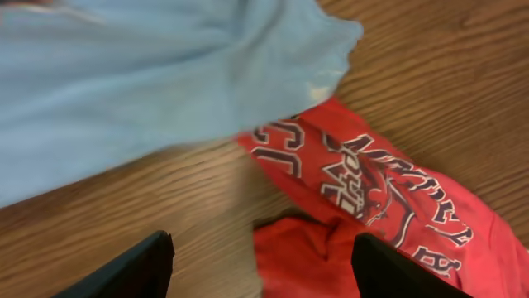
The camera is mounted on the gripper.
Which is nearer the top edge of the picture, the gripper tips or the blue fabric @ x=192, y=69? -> The blue fabric @ x=192, y=69 is closer to the top edge than the gripper tips.
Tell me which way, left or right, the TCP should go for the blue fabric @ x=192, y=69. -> Looks like left.
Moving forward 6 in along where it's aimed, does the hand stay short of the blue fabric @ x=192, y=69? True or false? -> true
